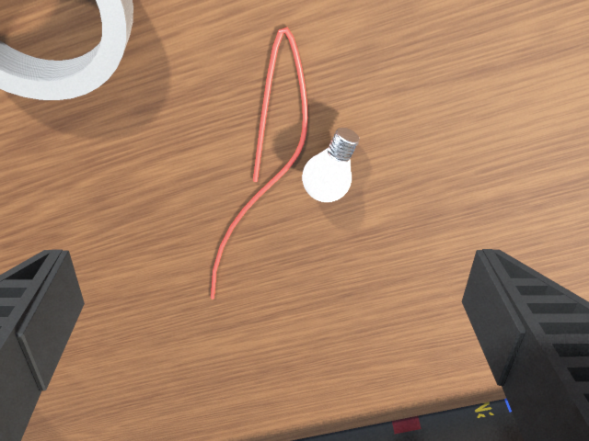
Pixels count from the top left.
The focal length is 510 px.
From the camera, how far is the bulb @ (331,168)?
Roughly 33.4cm

From the camera, how far is point (3,65)?
Roughly 27.6cm

From the camera, how far is point (444,83)?
Roughly 32.5cm

From the camera, how far is point (116,329)?
Roughly 49.3cm

From the camera, how far is point (225,25)?
Roughly 28.9cm

From the camera, how far is point (562,71)?
Roughly 32.5cm

Depth estimate for point (136,160), please.
Roughly 35.1cm

